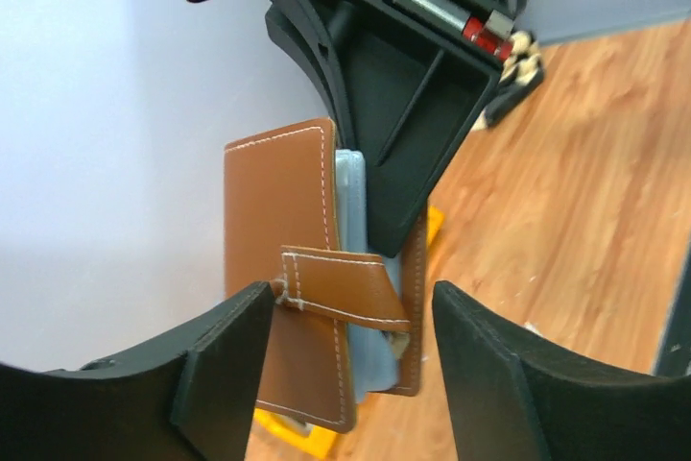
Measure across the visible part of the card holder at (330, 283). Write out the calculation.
Actual span ≈ 10.5 cm
Edges: (325, 118), (325, 426)
Apparent span = 426 - 118 = 308 px
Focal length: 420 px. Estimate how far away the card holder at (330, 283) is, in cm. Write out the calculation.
Distance = focal length · actual span / apparent span = 420 · 10.5 / 308 = 14.3 cm
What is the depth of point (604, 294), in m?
0.444
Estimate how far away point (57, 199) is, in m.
0.644
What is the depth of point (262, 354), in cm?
12.7
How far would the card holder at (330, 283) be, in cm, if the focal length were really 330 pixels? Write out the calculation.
Distance = focal length · actual span / apparent span = 330 · 10.5 / 308 = 11.2 cm
